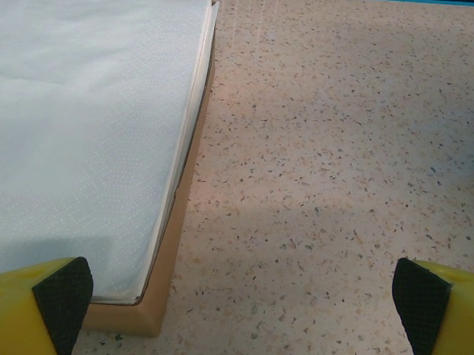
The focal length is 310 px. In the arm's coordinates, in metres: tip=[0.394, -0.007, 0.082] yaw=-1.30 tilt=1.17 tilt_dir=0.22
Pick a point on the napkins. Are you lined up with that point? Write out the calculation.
Napkins: at (68, 130)
Going straight down, the gripper lands at: (224, 330)
Error right in the picture ~ -0.075 m
Error up in the picture ~ 0.065 m
Picture right, in the arm's axes = (cos(yaw), sin(yaw)) = (cos(-1.30), sin(-1.30)) = (0.267, -0.964)
Picture up, in the arm's axes = (-sin(yaw), cos(yaw)) = (0.964, 0.267)
Move = error right * picture right + error up * picture up = -0.075 * (0.267, -0.964) + 0.065 * (0.964, 0.267) = (0.043, 0.090) m
Target = tip + move = (0.394, -0.007) + (0.043, 0.090) = (0.437, 0.083) m
Distance to move = sqrt(0.043**2 + 0.090**2) = 0.100 m
Lined up (within 0.02 m)? 0.100 >= 0.02, so no
